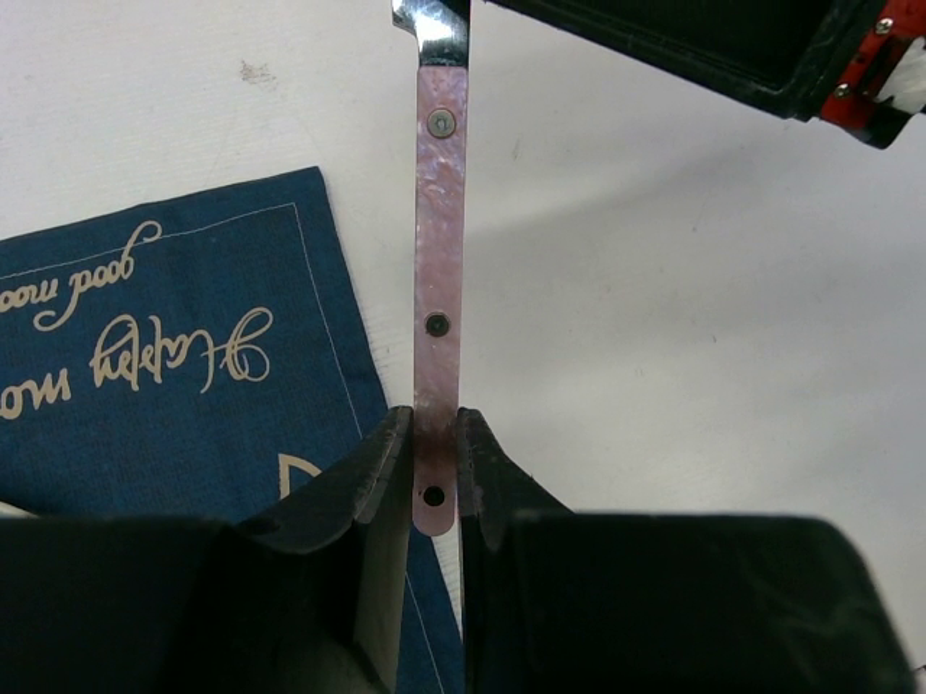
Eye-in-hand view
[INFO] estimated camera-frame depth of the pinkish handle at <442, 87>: 12 cm
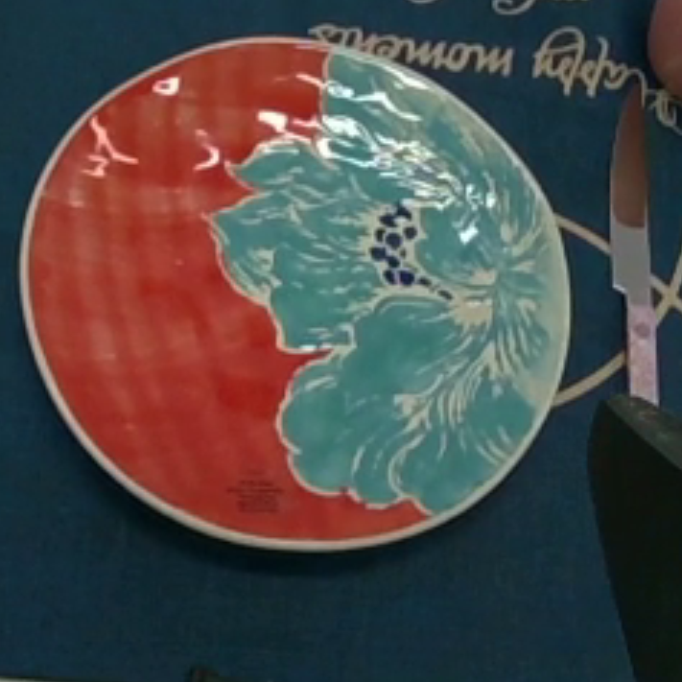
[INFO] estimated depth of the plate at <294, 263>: 46 cm
